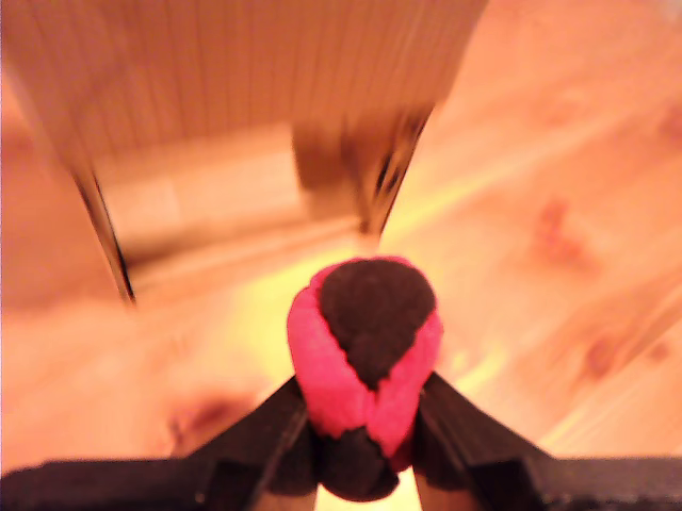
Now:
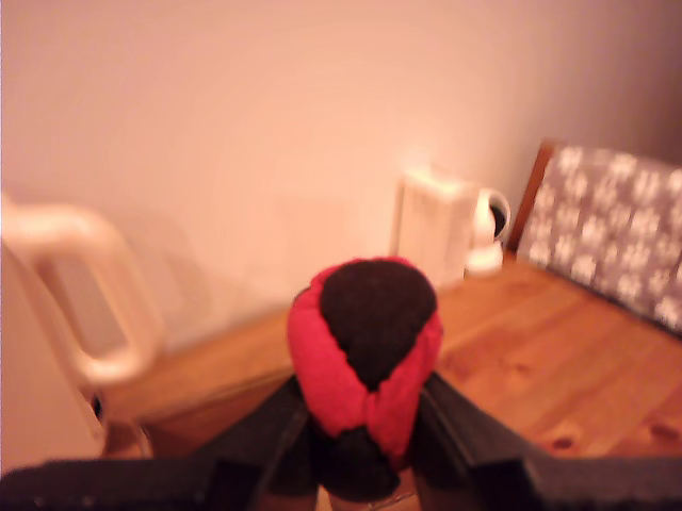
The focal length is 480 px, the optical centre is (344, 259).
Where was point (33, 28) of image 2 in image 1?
out of view
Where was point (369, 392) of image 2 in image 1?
moved
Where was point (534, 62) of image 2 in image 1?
out of view
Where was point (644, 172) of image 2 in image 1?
out of view
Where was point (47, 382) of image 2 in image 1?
out of view
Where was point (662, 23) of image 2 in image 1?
out of view
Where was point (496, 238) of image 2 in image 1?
out of view
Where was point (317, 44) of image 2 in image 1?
out of view
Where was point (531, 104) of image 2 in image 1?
out of view
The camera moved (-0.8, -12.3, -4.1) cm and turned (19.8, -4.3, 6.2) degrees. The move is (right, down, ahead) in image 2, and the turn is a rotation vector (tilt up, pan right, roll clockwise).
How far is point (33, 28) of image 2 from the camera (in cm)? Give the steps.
In image 1: out of view, so can't triangulate
Depth by eye ≈ 35.1 cm
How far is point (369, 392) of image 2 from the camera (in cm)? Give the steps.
In image 1: it moved, so can't triangulate
Depth by eye ≈ 8.9 cm
